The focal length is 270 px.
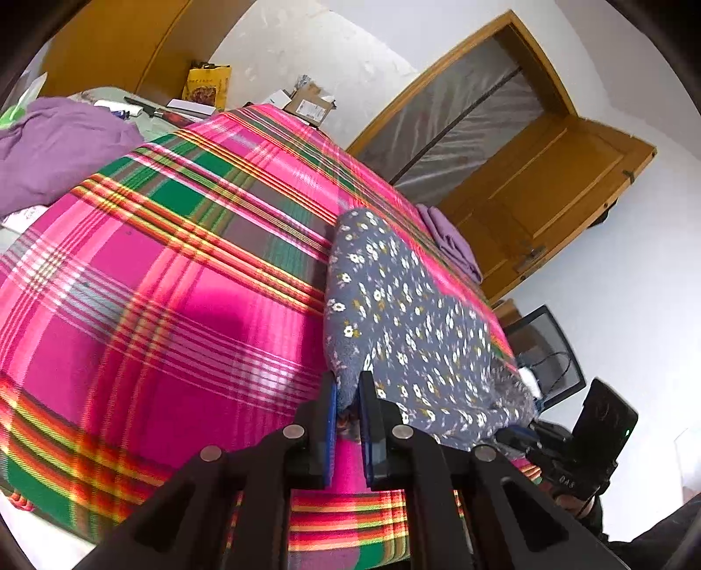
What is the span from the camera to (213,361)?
0.118 meters

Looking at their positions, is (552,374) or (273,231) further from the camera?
(552,374)

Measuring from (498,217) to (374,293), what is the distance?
143.9 cm

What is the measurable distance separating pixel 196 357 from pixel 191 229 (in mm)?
90

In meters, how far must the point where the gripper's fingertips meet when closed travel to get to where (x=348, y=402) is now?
0.014

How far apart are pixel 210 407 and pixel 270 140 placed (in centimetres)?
36.5

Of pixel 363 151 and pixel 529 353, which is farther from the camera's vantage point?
pixel 363 151

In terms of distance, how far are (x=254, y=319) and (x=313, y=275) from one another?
0.250 feet

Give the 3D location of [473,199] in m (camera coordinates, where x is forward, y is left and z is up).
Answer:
(1.521, -0.827, 0.706)

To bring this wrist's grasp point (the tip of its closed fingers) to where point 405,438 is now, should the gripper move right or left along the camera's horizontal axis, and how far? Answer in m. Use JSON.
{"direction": "right", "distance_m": 0.018}

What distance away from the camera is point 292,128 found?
0.460 meters

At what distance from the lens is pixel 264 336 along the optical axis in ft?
0.485

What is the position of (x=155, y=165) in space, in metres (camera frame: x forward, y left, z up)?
(0.154, 0.156, 0.115)

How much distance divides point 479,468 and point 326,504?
86 millimetres

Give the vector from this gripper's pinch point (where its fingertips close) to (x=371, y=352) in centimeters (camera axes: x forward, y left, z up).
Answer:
(2.1, -1.4, 0.9)

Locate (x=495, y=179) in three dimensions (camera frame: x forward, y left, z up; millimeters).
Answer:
(1413, -960, 829)

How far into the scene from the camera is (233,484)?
6.0 cm

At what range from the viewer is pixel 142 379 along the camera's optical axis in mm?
87

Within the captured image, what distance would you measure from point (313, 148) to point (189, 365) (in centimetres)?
47.6

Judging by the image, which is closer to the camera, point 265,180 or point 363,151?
point 265,180

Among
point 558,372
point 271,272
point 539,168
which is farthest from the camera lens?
point 539,168

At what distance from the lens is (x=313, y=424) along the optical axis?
0.083m

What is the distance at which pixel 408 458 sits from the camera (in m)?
0.070

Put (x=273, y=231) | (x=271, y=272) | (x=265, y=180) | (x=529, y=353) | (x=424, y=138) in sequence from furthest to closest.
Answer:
(x=424, y=138), (x=529, y=353), (x=265, y=180), (x=273, y=231), (x=271, y=272)

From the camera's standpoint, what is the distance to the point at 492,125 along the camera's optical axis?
1.369 meters

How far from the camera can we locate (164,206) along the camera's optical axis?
0.472 feet

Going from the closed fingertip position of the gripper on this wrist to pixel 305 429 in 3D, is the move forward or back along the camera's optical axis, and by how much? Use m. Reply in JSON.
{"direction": "back", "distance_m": 0.051}
